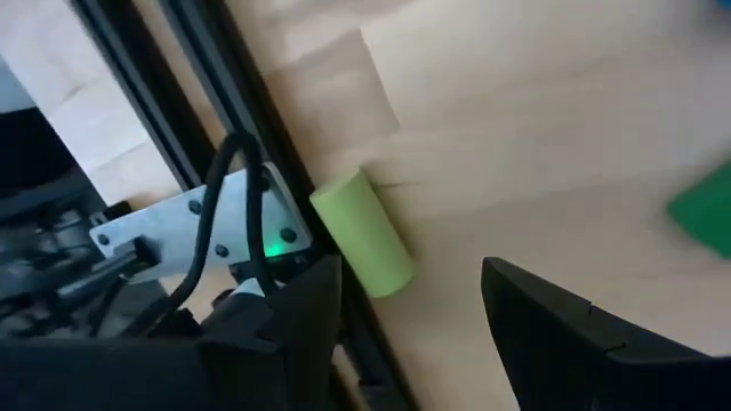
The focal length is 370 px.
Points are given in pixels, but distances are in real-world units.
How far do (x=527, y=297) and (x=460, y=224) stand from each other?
0.105 m

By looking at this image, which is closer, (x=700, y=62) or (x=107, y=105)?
(x=700, y=62)

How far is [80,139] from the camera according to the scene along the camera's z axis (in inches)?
10.46

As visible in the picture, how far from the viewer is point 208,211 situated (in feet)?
0.644

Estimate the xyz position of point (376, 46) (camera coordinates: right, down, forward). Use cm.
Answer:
(0.3, -7.0, 15.7)

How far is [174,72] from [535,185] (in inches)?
7.73

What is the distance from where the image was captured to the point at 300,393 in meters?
0.066

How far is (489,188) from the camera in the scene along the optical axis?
0.168 meters

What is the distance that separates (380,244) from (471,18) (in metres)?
0.104

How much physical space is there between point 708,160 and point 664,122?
0.021m

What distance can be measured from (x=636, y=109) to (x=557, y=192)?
4.1 centimetres

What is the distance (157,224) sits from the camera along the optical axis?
0.245m

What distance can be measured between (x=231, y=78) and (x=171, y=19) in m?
0.037

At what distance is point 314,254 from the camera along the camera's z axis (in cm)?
19.9

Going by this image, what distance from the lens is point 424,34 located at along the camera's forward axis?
0.485 feet

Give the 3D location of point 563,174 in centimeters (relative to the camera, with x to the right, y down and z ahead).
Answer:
(8.1, -1.5, 15.3)

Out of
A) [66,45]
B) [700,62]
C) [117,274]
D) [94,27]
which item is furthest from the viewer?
[117,274]

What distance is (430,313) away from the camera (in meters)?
0.218

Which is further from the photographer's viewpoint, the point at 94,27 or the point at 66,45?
the point at 66,45

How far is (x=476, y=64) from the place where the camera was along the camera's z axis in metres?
0.146

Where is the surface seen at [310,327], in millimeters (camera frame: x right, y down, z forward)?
(-11, 22, 69)

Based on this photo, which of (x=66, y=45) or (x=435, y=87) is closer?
(x=435, y=87)

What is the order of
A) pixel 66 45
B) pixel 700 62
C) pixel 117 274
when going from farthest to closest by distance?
pixel 117 274, pixel 66 45, pixel 700 62
